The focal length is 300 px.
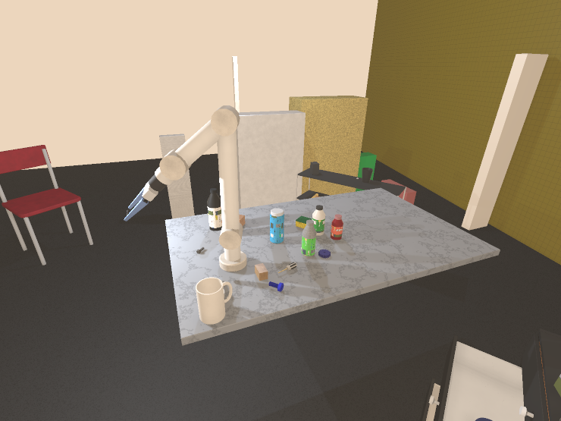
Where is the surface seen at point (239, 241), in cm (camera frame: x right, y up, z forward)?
(-14.8, -11.2, 107.5)

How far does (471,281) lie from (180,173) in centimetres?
238.0

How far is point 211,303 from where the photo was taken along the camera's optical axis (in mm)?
857

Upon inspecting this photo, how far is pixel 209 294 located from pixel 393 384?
4.114 ft

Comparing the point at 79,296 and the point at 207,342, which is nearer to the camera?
the point at 207,342

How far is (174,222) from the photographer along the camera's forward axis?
147.3 centimetres

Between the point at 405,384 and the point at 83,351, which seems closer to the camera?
the point at 405,384

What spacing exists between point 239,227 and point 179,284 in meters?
0.29

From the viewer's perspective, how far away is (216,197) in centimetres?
135.2

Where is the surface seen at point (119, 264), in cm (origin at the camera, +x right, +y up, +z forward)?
(-132.8, -44.4, 246.6)

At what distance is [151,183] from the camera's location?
3.210ft

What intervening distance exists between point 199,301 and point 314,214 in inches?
26.32

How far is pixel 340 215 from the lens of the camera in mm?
1323

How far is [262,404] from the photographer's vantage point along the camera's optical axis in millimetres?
1448

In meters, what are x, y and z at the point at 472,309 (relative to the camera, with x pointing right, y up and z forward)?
(1.312, -0.680, 2.063)

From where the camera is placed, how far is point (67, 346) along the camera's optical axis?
5.681 ft

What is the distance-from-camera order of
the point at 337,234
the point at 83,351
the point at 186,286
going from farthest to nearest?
the point at 83,351 → the point at 337,234 → the point at 186,286

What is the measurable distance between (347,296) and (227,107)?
0.73 metres

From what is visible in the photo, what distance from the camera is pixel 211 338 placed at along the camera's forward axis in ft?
5.91

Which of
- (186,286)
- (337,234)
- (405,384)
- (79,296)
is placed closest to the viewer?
(186,286)

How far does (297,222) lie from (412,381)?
41.16 inches

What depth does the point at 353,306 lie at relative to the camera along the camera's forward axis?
2068 mm

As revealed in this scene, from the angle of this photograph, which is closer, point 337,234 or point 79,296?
point 337,234
